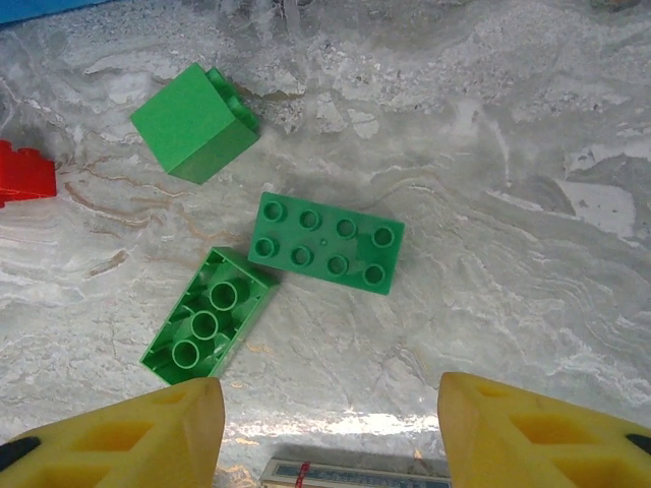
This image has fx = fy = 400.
Which half of the photo, left or right, would you crop off to get rid of the green brick at pixel (227, 295)? Answer: left
Would a small leftward step of the gripper, as seen by the wrist camera, shrink its side-to-side gap to the green lego at pixel (195, 124)? Answer: yes
